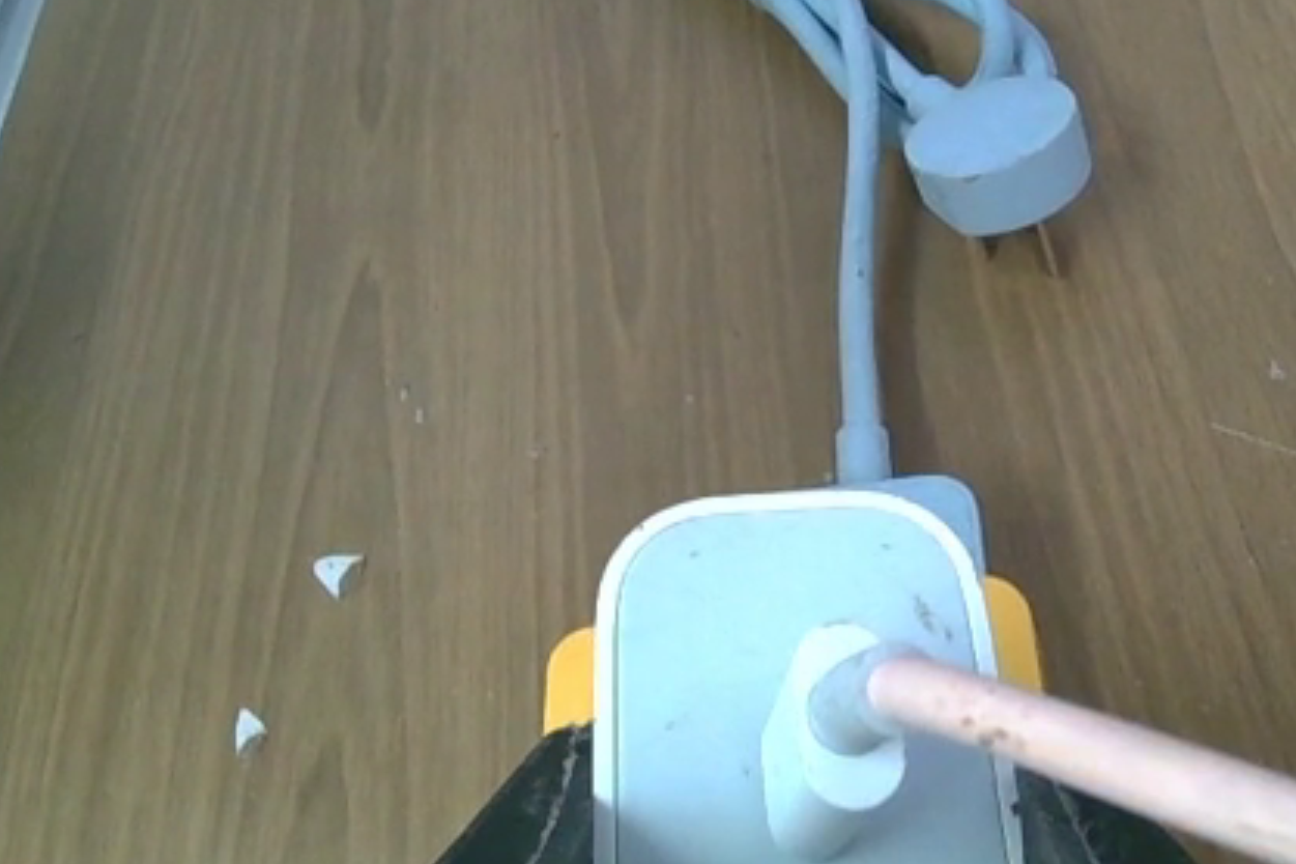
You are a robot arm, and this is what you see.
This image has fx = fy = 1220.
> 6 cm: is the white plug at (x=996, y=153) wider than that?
no
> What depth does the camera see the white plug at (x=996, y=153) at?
Estimated at 9.4 in.
